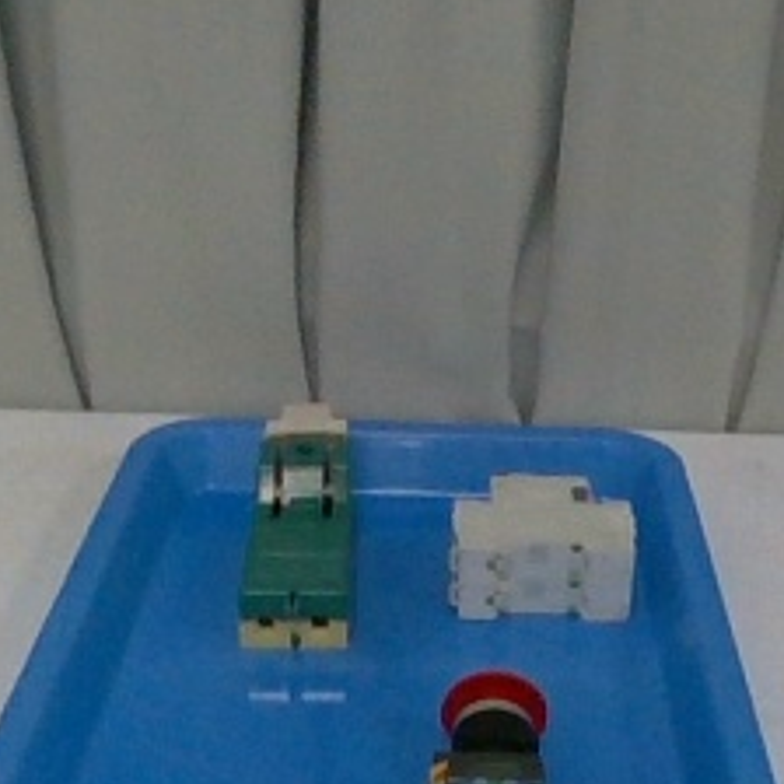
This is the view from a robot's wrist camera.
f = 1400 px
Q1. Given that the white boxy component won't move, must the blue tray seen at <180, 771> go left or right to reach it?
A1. right

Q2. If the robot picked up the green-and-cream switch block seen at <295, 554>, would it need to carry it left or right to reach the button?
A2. right

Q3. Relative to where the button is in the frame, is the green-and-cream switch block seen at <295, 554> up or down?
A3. up

